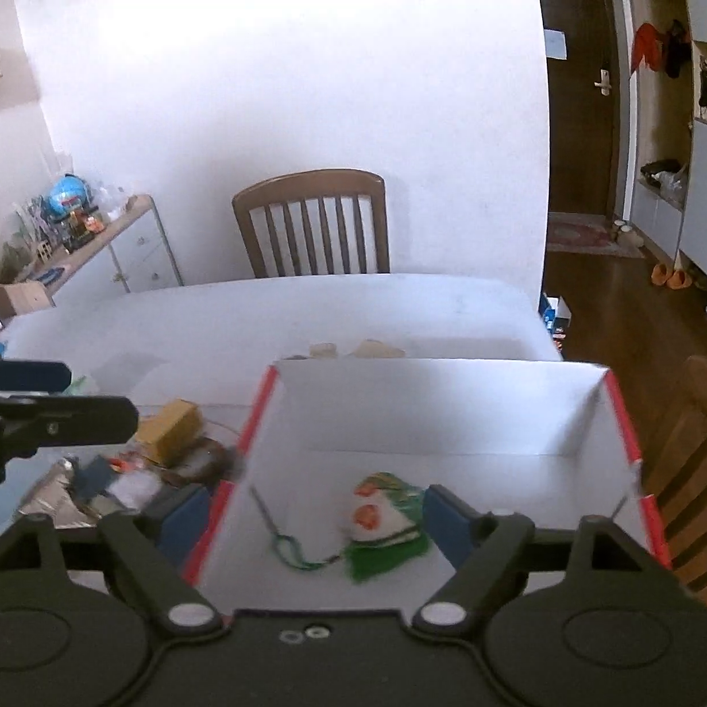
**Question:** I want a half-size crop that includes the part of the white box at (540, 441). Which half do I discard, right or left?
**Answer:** Left.

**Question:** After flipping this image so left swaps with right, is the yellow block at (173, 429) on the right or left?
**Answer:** Right.

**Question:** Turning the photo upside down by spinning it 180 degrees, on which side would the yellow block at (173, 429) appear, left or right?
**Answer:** Right.

